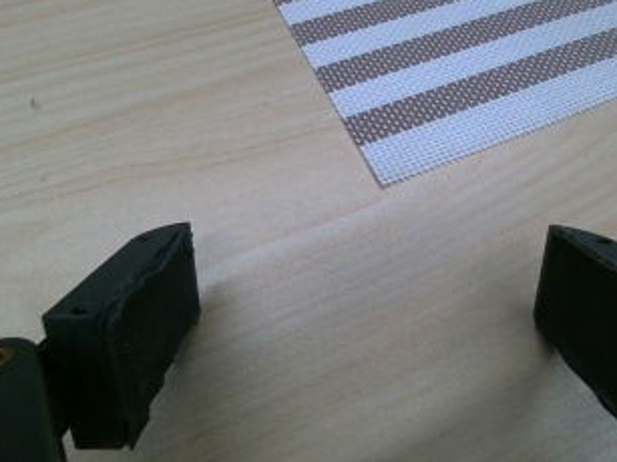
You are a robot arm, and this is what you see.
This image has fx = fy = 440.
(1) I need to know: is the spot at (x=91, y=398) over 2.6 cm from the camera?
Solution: yes
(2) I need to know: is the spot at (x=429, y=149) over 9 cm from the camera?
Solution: yes
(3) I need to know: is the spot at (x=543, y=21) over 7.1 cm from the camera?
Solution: yes
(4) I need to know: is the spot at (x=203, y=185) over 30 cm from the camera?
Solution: no
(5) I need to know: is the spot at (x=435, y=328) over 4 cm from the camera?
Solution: yes
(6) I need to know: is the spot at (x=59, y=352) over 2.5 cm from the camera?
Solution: yes
